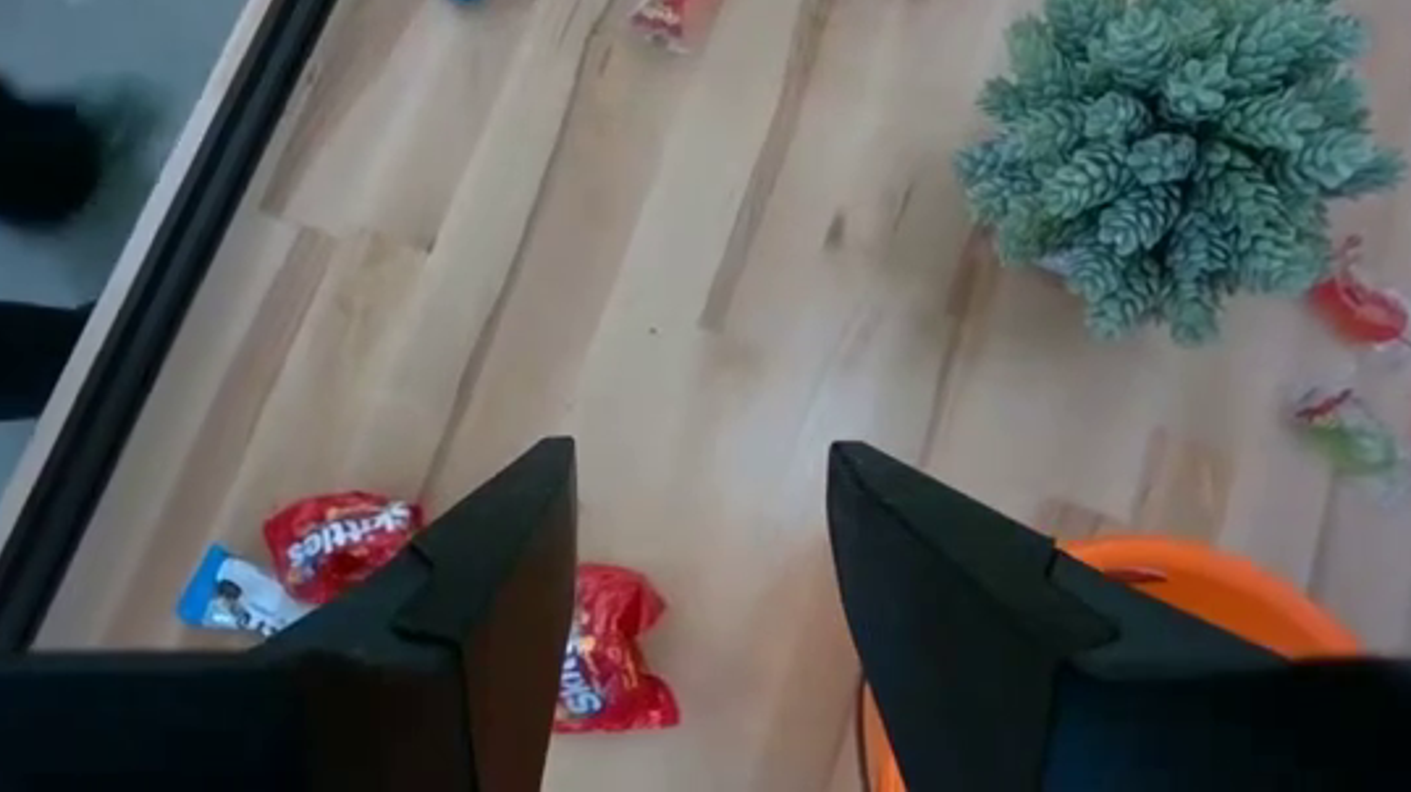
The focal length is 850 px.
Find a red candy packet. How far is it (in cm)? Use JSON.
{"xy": [612, 696], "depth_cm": 35.3}
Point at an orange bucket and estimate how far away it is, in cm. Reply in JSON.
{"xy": [1212, 583], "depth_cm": 26.3}
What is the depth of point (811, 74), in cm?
42.8
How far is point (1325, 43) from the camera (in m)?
0.287
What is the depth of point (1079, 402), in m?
0.401
